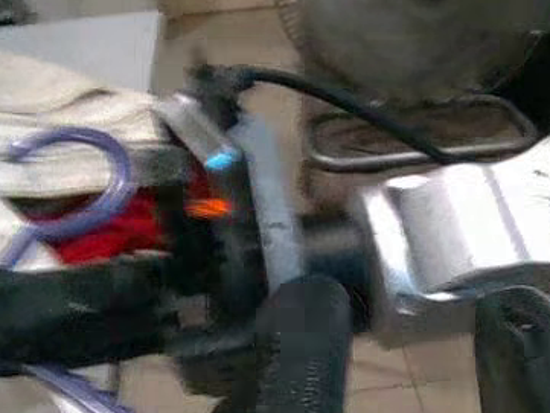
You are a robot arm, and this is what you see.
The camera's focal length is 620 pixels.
How far off is point <226, 410> from whoever took this picture?
[A] 3 cm
[B] 7 cm
[C] 4 cm
[D] 2 cm
=> [B]
Give me the depth of point <183, 288>.
[A] 20 cm
[B] 13 cm
[C] 5 cm
[D] 8 cm
=> [A]
Say whether point <207, 70> is located less than 50 cm from the camera that shot this.
[A] Yes
[B] No
=> [A]
Give an estimate of the distance between point <37, 105> and point <183, 288>.
[A] 82 cm
[B] 167 cm
[C] 40 cm
[D] 20 cm
=> [C]
How far does the camera sit from point <63, 279>?
[A] 35 cm
[B] 58 cm
[C] 21 cm
[D] 97 cm
=> [C]
For this image, determine the depth of point <37, 105>.
[A] 27 cm
[B] 55 cm
[C] 113 cm
=> [B]
Quick one: depth of point <511, 163>?
[A] 38 cm
[B] 21 cm
=> [B]
the depth at point <186, 214>?
[A] 39 cm
[B] 20 cm
[C] 77 cm
=> [B]
